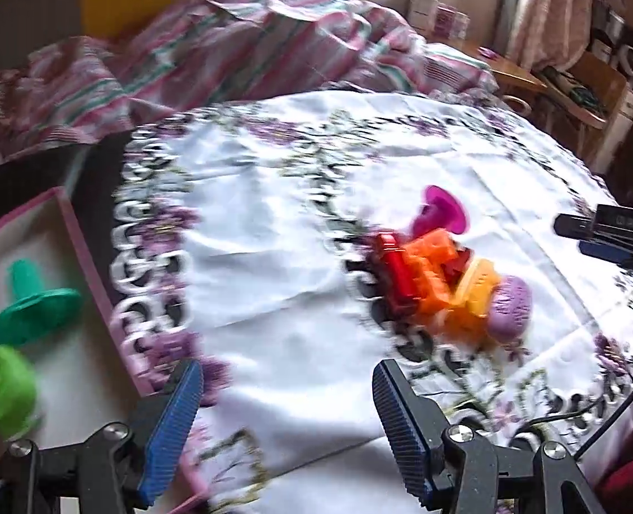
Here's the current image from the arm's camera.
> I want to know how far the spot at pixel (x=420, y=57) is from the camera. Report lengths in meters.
Close to 0.556 m.
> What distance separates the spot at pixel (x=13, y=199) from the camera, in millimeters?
It's roughly 297 mm from the lens.
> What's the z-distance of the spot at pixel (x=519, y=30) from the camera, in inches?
It's roughly 43.6 in from the lens.
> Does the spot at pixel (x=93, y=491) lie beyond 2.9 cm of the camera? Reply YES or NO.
YES
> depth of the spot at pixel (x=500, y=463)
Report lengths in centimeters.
It's about 6.6 cm away.
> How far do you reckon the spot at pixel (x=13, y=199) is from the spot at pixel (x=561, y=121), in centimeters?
roughly 211.7 cm
